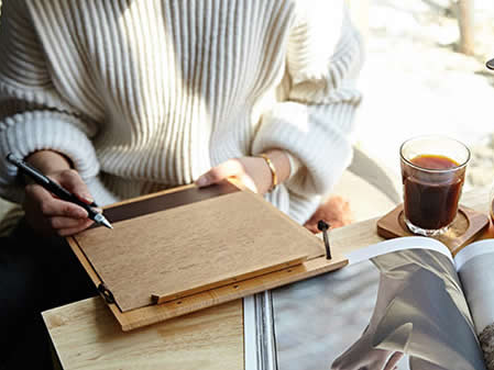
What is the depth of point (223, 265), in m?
0.676
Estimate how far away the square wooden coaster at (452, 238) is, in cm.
76.6
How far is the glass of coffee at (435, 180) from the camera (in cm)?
74.1
